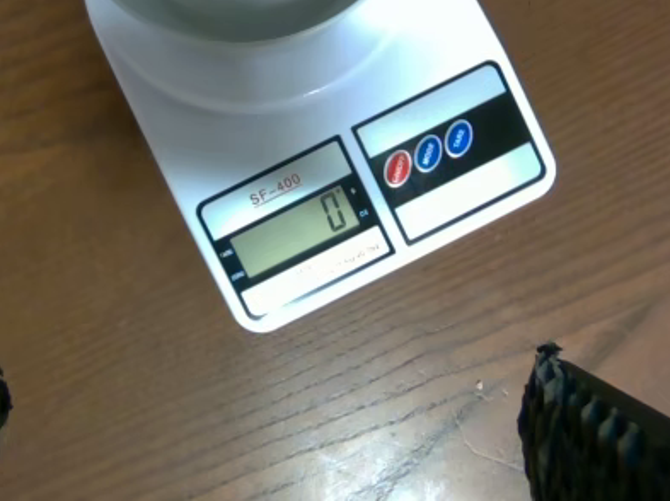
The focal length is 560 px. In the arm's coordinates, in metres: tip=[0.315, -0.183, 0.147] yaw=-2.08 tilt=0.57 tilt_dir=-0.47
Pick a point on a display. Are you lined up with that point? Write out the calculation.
Display: at (321, 218)
Going straight down, the gripper lands at: (272, 312)
Offset right in the picture: about 0.021 m
Offset up in the picture: about 0.039 m
Picture right, in the arm's axes = (cos(yaw), sin(yaw)) = (cos(-2.08), sin(-2.08)) = (-0.487, -0.873)
Picture up, in the arm's axes = (-sin(yaw), cos(yaw)) = (0.873, -0.487)
Move = offset right * picture right + offset up * picture up = 0.021 * (-0.487, -0.873) + 0.039 * (0.873, -0.487) = (0.024, -0.037) m
New position = tip + move = (0.315, -0.183) + (0.024, -0.037) = (0.339, -0.220) m
Length of the move = sqrt(0.024^2 + (-0.037)^2) = 0.044 m
Lined up (within 0.02 m)? 0.044 >= 0.02, so no
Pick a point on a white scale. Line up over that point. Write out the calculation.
White scale: at (333, 179)
Going straight down, the gripper lands at: (272, 312)
Offset right in the picture: about 0.026 m
Offset up in the picture: about 0.054 m
Picture right, in the arm's axes = (cos(yaw), sin(yaw)) = (cos(-2.08), sin(-2.08)) = (-0.487, -0.873)
Picture up, in the arm's axes = (-sin(yaw), cos(yaw)) = (0.873, -0.487)
Move = offset right * picture right + offset up * picture up = 0.026 * (-0.487, -0.873) + 0.054 * (0.873, -0.487) = (0.034, -0.049) m
New position = tip + move = (0.315, -0.183) + (0.034, -0.049) = (0.349, -0.232) m
Length of the move = sqrt(0.034^2 + (-0.049)^2) = 0.060 m
Lined up to begin with (within 0.02 m)? 0.060 >= 0.02, so no
